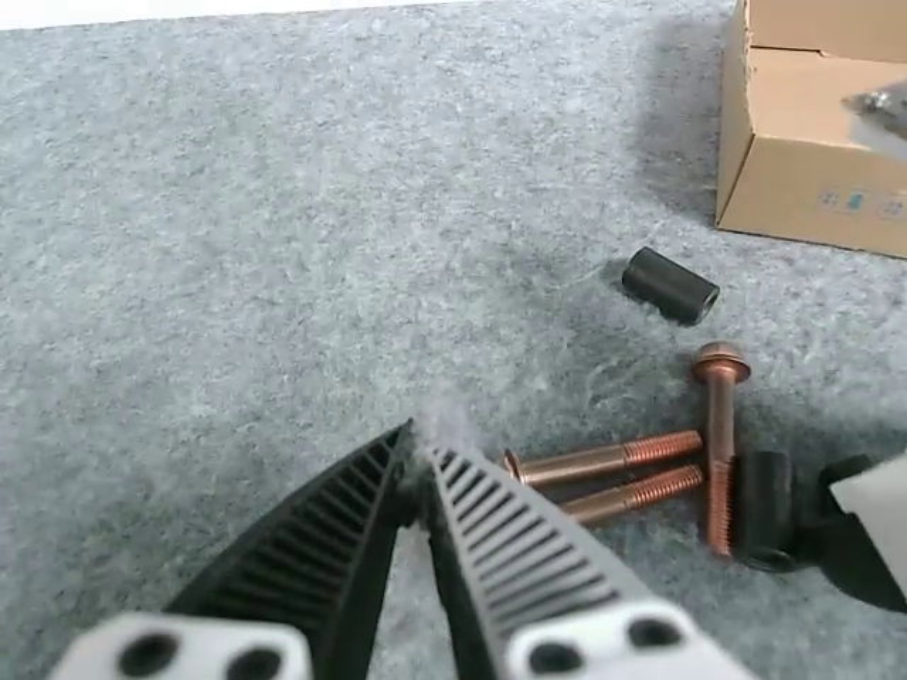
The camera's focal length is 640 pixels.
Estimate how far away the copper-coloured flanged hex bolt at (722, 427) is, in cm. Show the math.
Physical size ≈ 7.4 cm
Edges: (722, 342), (722, 554)
Apparent size = 554 - 342 = 212 px
Depth = focal length · physical size / apparent size = 640 · 7.4 / 212 = 22.3 cm
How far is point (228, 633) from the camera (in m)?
0.075
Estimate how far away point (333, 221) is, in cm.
29.0
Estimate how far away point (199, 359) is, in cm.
25.3
